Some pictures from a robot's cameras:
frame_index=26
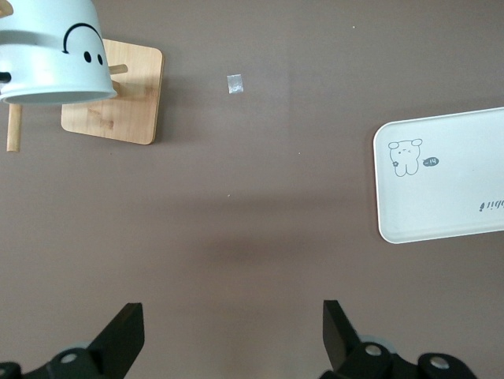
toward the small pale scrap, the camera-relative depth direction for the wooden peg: farther
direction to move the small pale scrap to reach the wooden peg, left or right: left
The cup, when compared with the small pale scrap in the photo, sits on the left.
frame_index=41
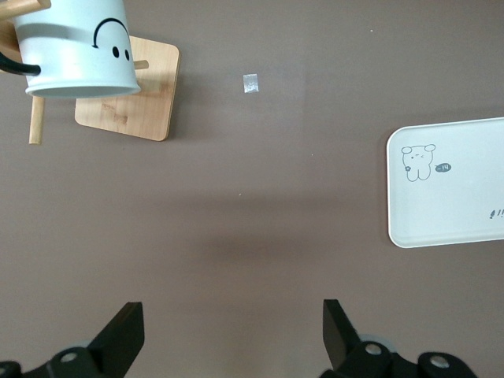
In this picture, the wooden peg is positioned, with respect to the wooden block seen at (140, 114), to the left.
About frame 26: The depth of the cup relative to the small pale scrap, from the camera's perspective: closer.
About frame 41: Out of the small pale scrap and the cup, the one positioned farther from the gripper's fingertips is the small pale scrap.
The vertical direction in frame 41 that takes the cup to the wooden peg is down.
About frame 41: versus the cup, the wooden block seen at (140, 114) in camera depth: farther
